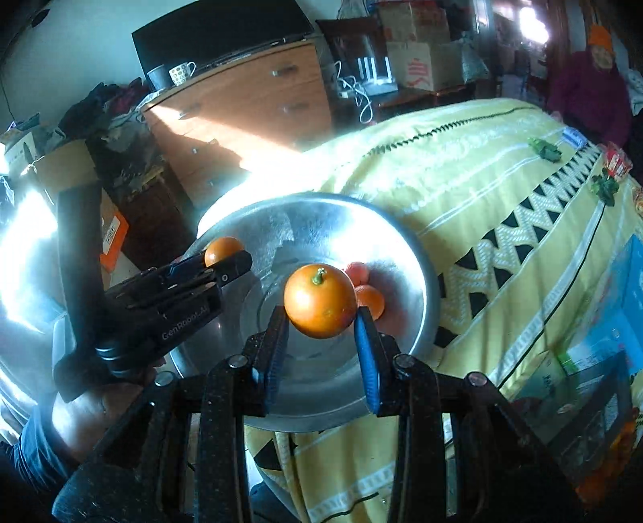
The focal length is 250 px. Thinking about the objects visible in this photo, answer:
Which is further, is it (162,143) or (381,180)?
(162,143)

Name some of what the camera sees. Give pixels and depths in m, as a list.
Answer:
- bowl (402, 246): 0.264 m

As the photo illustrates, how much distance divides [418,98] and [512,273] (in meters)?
1.271

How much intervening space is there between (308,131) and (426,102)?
0.753 metres

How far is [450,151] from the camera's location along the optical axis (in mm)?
467

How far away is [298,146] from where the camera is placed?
1084 mm

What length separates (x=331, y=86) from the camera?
1.043 m

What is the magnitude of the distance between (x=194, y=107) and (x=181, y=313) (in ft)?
3.236

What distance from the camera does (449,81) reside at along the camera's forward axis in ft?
3.636

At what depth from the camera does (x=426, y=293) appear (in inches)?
8.57

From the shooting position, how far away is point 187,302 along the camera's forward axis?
0.415 ft

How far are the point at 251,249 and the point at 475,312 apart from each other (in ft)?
0.981

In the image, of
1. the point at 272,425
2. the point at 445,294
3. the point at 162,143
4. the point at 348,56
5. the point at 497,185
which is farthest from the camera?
the point at 348,56

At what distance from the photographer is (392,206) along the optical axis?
393mm

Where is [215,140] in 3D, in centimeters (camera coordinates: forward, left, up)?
(90.2, 43.1, 48.6)

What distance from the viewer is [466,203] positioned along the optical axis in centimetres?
36.5

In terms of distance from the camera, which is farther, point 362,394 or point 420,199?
point 420,199

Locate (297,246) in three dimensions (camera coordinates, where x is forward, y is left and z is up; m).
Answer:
(0.344, 0.028, 0.012)
